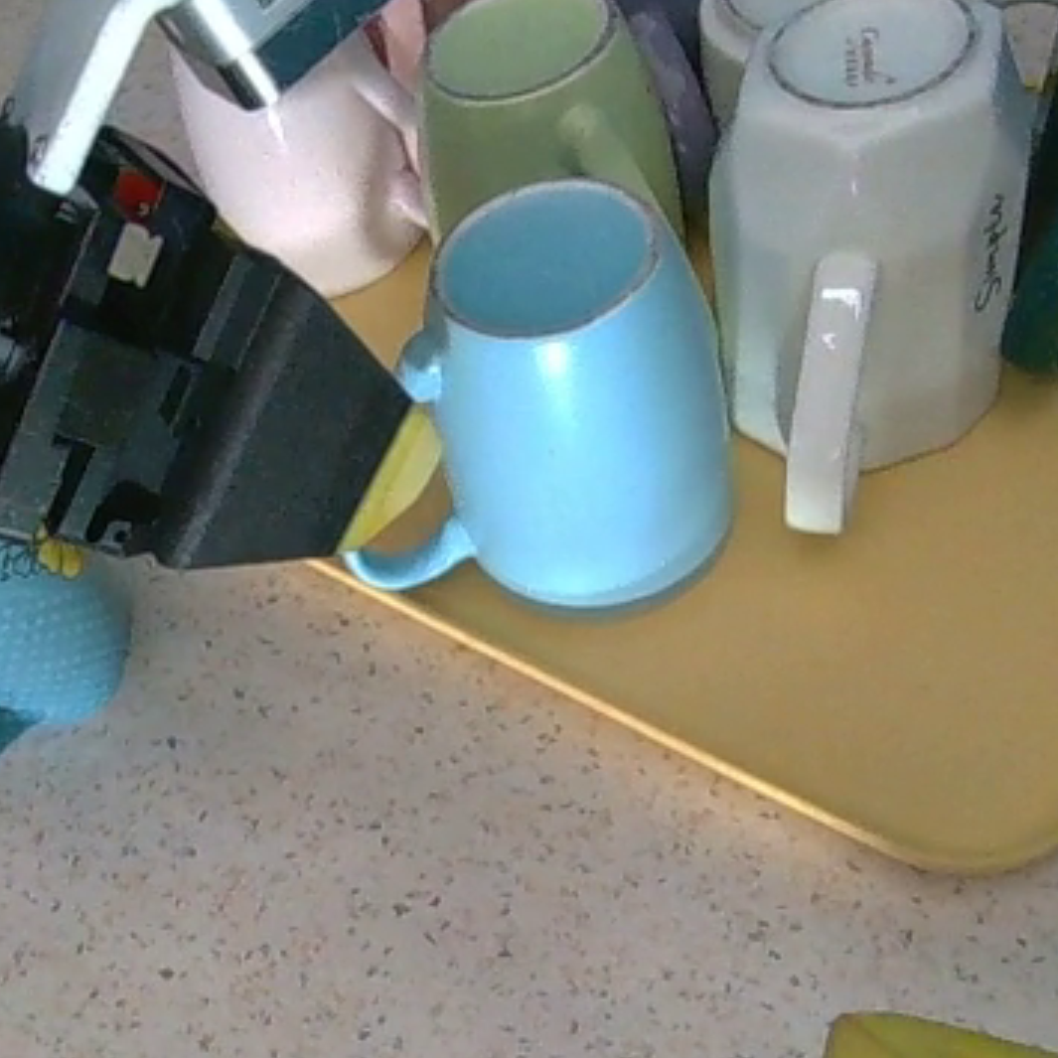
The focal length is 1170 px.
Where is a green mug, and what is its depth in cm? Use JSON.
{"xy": [546, 78], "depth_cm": 31.8}
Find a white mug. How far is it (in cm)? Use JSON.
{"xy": [859, 213], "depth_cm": 28.4}
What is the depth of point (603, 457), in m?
0.29
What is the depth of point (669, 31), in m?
0.37
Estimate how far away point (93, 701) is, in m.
0.38
